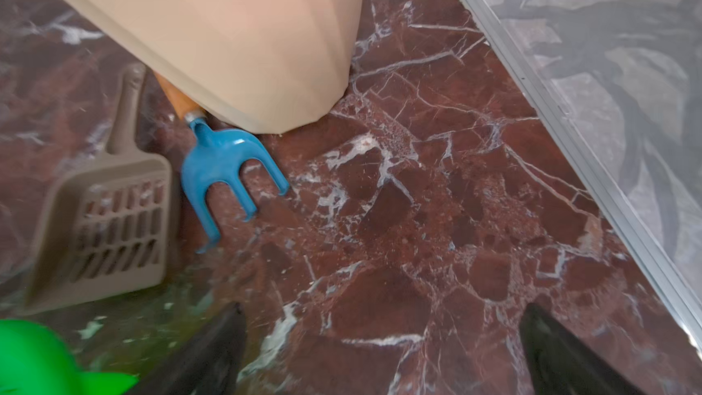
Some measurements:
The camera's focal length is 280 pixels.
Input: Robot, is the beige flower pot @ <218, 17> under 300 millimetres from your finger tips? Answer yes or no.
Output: yes
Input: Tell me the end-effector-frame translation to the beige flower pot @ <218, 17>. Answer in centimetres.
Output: Move 8 centimetres to the left, 9 centimetres up and 8 centimetres forward.
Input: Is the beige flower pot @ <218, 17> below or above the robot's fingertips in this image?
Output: The beige flower pot @ <218, 17> appears above the robot's fingertips in the image.
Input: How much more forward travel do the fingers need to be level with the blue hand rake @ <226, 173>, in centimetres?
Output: 14 centimetres ahead.
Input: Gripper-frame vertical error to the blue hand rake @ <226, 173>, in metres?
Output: In the gripper's frame, the vertical correction needed to align with the blue hand rake @ <226, 173> is 0.03 metres down.
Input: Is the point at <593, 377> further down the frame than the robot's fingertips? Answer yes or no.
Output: Yes.
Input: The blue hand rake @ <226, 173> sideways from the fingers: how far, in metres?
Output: My estimate is 0.13 metres to the left.
